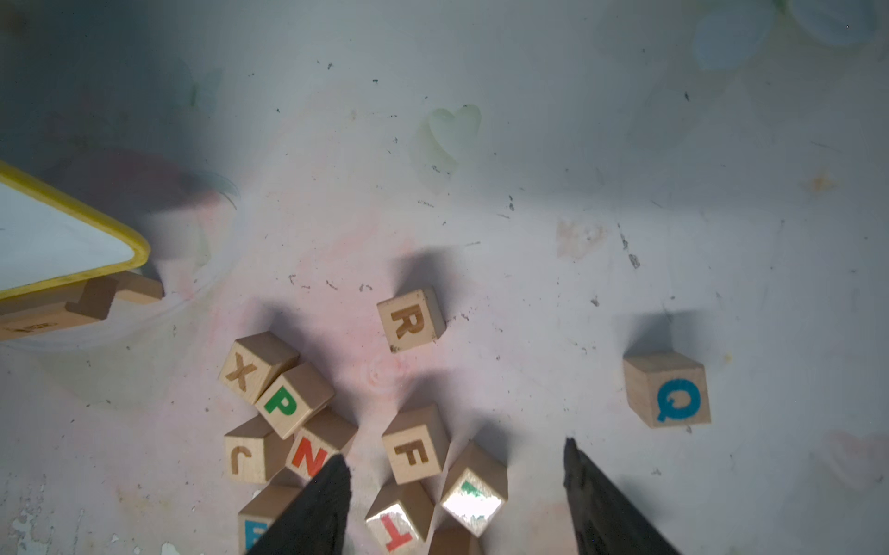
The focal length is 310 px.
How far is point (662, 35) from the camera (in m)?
0.183
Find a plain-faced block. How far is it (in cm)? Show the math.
Location: (260, 355)
Edge pixels: (232, 347), (275, 378)
Span in pixels = sqrt((275 - 232)**2 + (378 - 347)**2) = 53 px
True span ~ 3.3 cm
Depth = focal length * true span / span in pixels = 310 * 3.3 / 53 = 19.3 cm
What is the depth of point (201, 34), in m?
0.227
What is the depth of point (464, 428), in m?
0.212
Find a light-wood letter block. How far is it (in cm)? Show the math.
Location: (257, 452)
Edge pixels: (226, 433), (279, 470)
Span in pixels = sqrt((279 - 226)**2 + (470 - 433)**2) = 65 px
True span ~ 4.2 cm
Depth = focal length * true span / span in pixels = 310 * 4.2 / 65 = 20.0 cm
